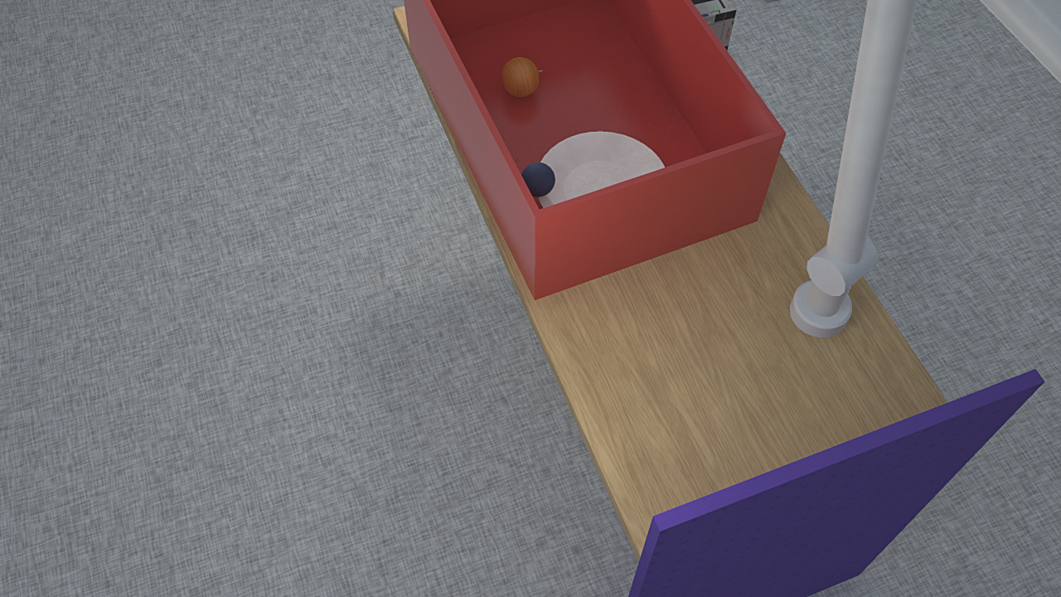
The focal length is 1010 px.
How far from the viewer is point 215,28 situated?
281.4cm

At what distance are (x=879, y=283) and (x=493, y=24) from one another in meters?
1.12

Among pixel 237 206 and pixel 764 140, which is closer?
pixel 764 140

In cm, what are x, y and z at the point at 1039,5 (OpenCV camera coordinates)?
(47.9, -27.6, 94.8)

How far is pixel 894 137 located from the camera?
260.9cm

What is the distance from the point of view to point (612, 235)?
1519mm

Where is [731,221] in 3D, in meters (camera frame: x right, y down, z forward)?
(0.326, -0.124, 1.631)

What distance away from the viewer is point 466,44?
73.78 inches

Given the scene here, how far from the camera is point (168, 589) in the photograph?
1.99m

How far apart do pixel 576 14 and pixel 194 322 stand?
3.677 ft

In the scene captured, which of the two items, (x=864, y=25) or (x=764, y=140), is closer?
(x=864, y=25)

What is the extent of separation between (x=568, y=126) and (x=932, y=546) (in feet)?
3.72

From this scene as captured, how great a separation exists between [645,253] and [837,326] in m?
0.31

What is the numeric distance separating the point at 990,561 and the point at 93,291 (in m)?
2.05

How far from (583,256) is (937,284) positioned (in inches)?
47.78

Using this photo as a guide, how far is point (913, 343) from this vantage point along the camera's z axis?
7.506ft

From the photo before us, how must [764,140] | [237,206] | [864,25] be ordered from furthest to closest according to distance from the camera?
[237,206]
[764,140]
[864,25]

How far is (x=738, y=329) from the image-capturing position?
155.7 centimetres

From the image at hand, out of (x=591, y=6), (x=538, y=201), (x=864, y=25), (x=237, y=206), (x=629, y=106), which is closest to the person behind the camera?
(x=864, y=25)

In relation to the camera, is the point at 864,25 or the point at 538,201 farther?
the point at 538,201

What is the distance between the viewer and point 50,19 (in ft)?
9.29

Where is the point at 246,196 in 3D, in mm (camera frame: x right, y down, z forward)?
(-707, -253, 2505)

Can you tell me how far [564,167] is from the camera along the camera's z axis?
1710 mm
